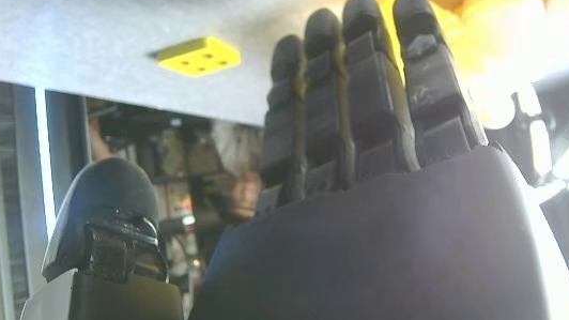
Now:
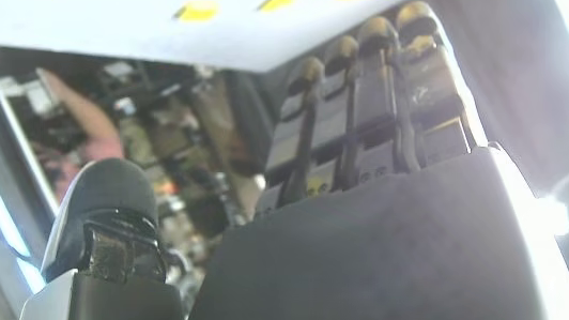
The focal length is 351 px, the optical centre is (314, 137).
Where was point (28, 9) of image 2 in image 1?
[156, 84]
